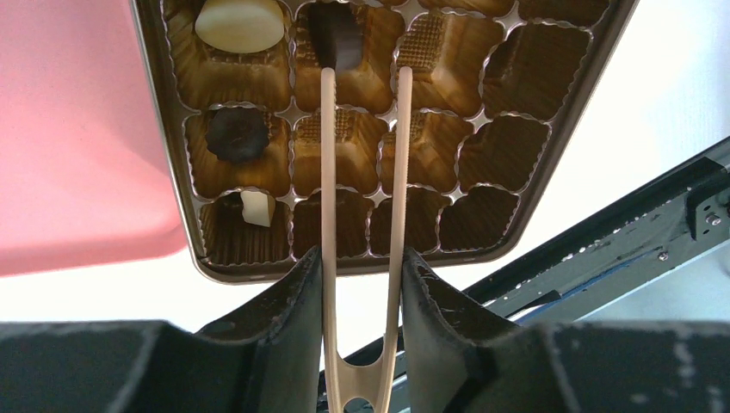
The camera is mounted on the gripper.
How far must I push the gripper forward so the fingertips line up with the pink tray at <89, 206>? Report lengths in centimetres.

5.2 cm

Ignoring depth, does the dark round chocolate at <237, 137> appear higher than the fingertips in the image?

Yes

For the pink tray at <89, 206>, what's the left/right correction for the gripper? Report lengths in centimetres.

15.6 cm left

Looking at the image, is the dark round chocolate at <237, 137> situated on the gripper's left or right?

Left

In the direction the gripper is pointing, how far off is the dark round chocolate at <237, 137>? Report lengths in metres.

0.056 m

